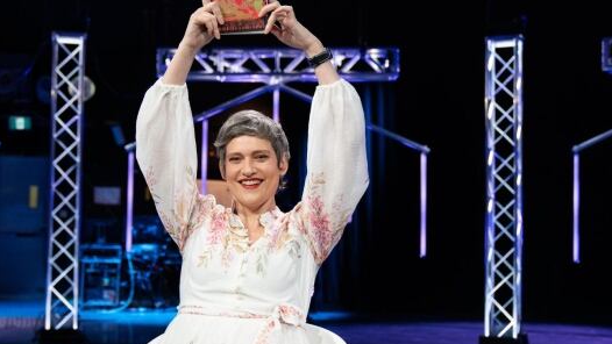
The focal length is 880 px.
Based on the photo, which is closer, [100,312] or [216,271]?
[216,271]

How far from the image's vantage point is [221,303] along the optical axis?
170 cm

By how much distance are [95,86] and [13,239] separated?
7.69 feet

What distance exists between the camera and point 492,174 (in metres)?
6.35

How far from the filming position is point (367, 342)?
7591 millimetres

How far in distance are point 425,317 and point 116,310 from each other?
3540 millimetres

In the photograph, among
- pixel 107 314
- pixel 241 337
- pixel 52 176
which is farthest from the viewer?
pixel 107 314

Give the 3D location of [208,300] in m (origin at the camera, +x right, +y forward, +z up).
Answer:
(-0.19, 1.71, -0.25)

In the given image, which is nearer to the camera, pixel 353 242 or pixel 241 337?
pixel 241 337

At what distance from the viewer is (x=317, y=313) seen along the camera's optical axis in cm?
1035

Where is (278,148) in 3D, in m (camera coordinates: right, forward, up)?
(-0.06, 1.82, 0.05)

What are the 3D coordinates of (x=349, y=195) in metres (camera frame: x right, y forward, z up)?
(0.09, 1.79, -0.05)

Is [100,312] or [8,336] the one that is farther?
[100,312]

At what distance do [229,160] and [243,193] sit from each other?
0.24ft

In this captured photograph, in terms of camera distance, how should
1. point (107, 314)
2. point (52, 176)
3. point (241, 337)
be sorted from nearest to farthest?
point (241, 337) < point (52, 176) < point (107, 314)

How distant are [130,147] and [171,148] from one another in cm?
487

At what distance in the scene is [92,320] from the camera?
897 cm

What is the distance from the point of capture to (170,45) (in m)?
7.83

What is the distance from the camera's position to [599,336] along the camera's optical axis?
327 inches

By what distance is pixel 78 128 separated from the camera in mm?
6312

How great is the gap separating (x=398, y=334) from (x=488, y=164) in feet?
8.24

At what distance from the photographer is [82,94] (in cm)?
626

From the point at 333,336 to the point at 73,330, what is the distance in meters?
4.85
